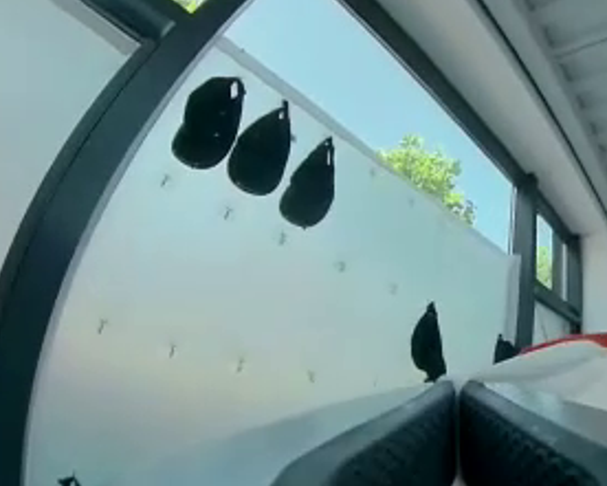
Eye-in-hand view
Measured from the camera, the farther of the point at 531,262 and the point at 383,240 is the point at 531,262.
From the lens, the point at 254,361 is about 31.2 inches away.
Of the two, the point at 440,223 and the point at 502,139, the farther is the point at 502,139.
From the camera's viewpoint, the farther of the point at 462,139 and the point at 440,60 is the point at 462,139.
